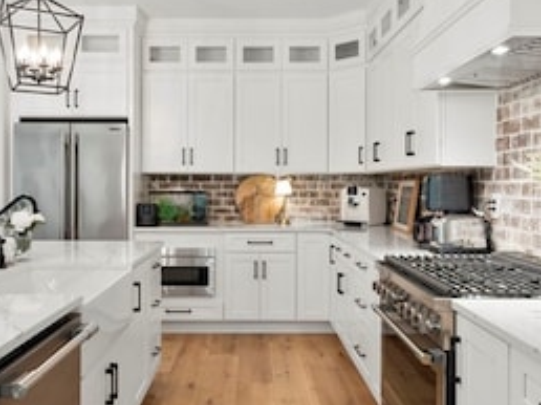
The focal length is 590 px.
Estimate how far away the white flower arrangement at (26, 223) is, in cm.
270.9
